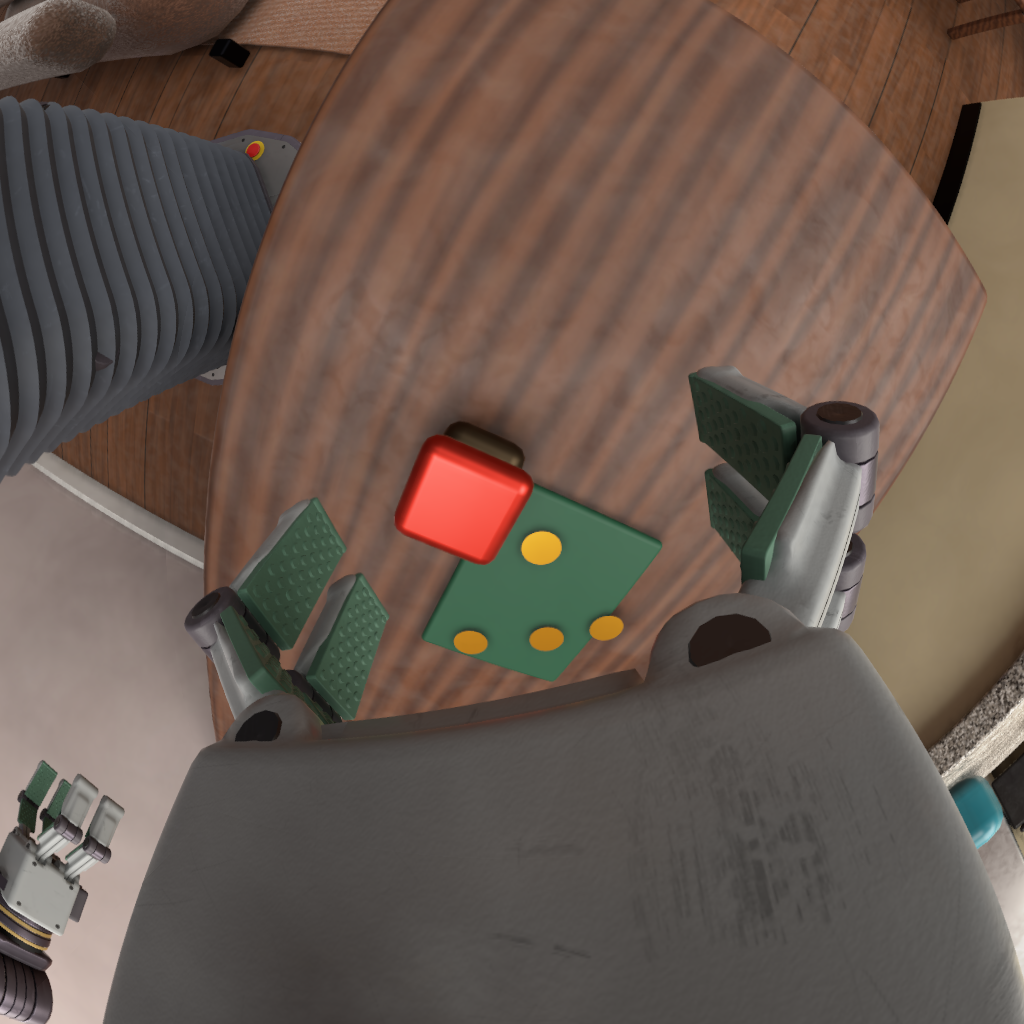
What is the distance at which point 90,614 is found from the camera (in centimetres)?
88.5

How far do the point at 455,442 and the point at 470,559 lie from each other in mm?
85

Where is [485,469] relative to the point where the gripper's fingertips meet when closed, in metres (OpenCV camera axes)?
(-0.019, -0.026, 0.148)

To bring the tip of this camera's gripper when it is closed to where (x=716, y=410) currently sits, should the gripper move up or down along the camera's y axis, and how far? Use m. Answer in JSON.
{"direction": "up", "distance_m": 0.024}

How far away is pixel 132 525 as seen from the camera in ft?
3.94

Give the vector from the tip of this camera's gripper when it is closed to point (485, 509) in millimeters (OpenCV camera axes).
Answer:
(-19, -1, 160)

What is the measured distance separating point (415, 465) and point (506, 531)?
76mm

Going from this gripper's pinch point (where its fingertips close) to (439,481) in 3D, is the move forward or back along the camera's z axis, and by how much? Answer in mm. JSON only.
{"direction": "forward", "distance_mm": 150}

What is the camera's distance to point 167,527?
4.227 feet

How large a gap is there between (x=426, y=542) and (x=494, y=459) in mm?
76

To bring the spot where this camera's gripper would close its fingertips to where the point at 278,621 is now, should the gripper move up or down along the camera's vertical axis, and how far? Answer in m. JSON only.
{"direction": "down", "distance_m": 0.027}

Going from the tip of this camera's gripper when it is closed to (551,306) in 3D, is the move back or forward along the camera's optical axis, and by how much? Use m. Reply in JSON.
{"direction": "forward", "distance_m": 0.180}

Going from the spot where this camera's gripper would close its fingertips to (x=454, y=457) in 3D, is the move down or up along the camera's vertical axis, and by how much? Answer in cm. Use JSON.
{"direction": "up", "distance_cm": 3.3}

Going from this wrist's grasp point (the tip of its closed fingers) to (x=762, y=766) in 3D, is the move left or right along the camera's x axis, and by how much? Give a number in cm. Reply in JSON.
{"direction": "right", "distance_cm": 1.6}

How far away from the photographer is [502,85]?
0.22 meters

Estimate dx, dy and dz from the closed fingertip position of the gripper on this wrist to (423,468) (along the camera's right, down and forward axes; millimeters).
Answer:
(-58, -27, 147)

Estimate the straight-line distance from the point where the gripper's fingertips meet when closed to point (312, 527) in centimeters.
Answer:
6.1

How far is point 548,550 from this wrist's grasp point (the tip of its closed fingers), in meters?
0.27

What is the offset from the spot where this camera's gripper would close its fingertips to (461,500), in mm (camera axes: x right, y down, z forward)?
(-35, -7, 156)

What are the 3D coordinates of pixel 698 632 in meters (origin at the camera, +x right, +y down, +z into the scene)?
(0.018, 0.012, 0.039)
